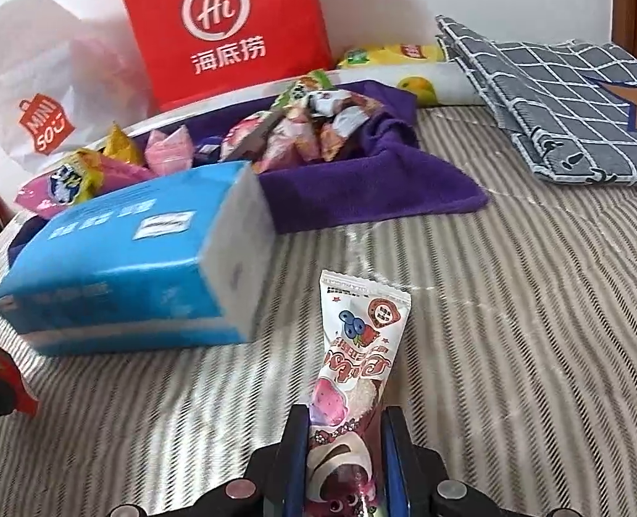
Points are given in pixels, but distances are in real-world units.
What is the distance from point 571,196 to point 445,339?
6.11 inches

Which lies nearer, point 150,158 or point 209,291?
point 209,291

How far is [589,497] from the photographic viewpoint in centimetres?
8.4

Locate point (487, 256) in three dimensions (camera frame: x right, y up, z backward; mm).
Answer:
(87, 3, -184)

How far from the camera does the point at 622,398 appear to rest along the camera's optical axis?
107 mm

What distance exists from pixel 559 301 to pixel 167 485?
189 mm

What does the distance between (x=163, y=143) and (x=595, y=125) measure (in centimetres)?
36.9

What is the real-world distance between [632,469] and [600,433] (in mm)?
20

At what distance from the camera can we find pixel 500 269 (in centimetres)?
17.5

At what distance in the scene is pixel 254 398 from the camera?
0.474 ft

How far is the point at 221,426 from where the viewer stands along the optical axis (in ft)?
0.447

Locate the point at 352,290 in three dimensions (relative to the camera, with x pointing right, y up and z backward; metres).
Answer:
(0.013, -0.012, -0.148)

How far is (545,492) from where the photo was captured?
91 mm

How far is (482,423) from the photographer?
11.7 cm

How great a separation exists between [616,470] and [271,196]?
0.215 m

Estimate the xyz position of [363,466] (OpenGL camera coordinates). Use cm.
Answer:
(1.1, -5.4, -8.8)

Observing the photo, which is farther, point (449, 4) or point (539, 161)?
point (449, 4)

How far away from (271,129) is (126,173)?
0.497 feet

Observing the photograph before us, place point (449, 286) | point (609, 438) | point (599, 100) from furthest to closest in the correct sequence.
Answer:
point (599, 100)
point (449, 286)
point (609, 438)

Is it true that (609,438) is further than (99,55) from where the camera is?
No

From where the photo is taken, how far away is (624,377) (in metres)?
0.113

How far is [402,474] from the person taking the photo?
7.7 centimetres

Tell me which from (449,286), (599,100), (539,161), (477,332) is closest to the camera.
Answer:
(477,332)
